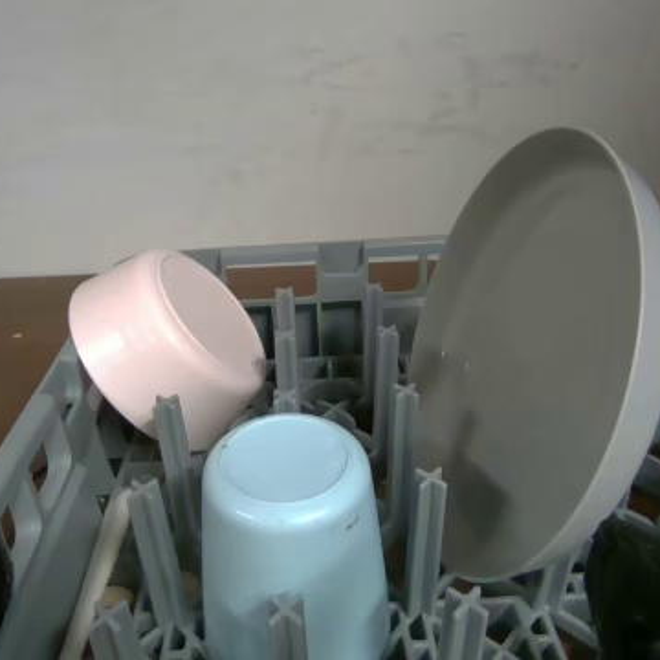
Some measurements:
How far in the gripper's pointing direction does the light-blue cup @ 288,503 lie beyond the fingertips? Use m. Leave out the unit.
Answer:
0.077
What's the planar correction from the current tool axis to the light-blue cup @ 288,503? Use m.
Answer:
0.001 to the left, then 0.057 down
